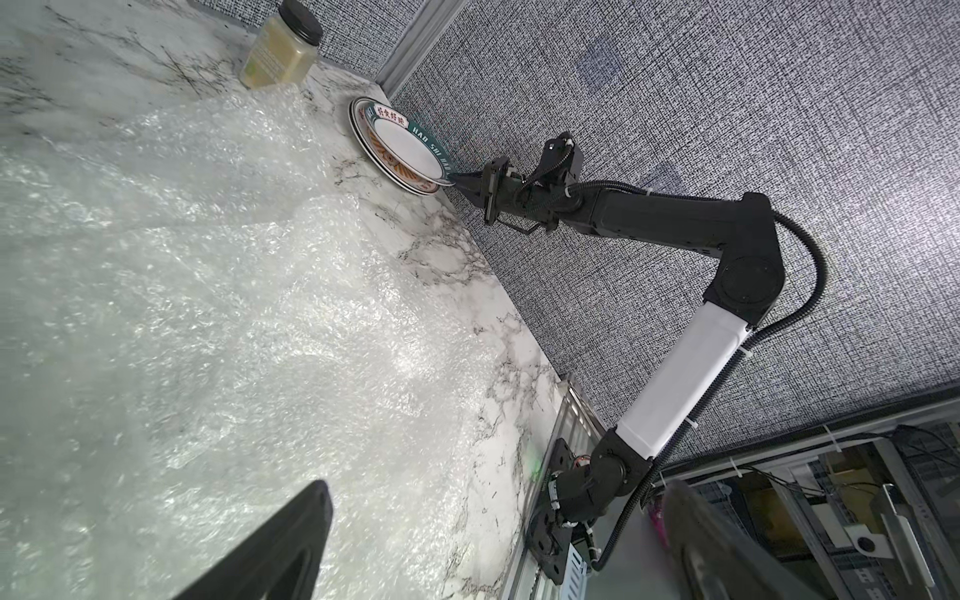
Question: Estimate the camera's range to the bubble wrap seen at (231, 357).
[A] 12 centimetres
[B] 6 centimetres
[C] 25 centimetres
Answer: [C] 25 centimetres

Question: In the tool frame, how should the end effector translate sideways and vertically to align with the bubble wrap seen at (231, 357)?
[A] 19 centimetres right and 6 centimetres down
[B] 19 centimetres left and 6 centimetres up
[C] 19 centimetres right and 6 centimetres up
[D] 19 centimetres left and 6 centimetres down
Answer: [D] 19 centimetres left and 6 centimetres down

